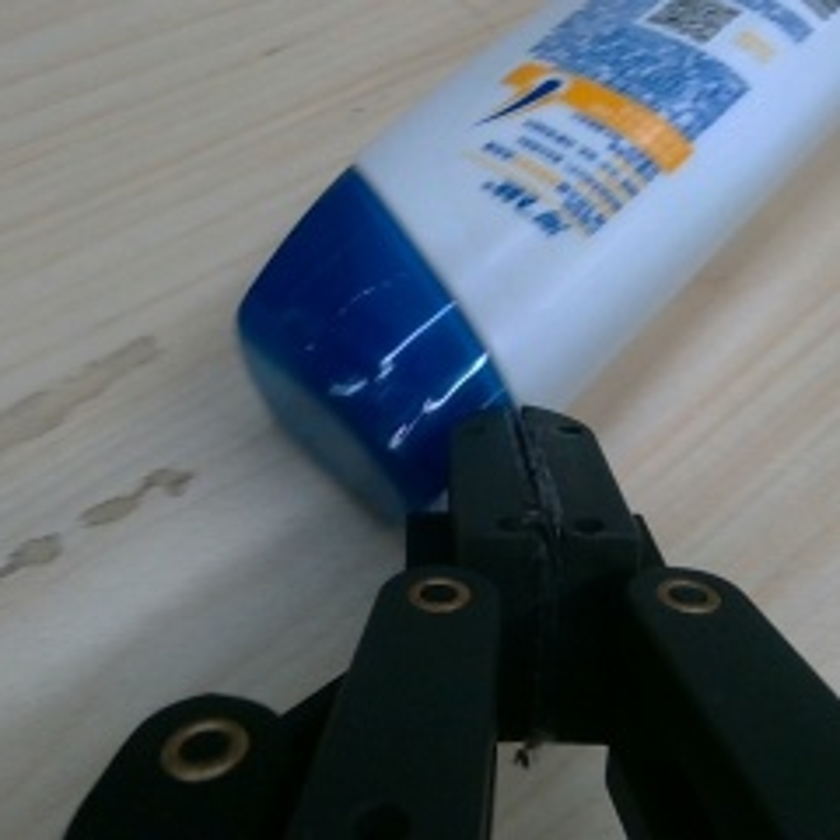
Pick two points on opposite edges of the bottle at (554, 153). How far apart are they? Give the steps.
Actual span ≈ 5.1 cm
Opposite edges: (469, 68), (684, 283)
Apparent span = √((684 - 469)² + (283 - 68)²) = 304 px
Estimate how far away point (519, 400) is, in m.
0.099
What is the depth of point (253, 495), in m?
0.129
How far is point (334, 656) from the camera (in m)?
0.119
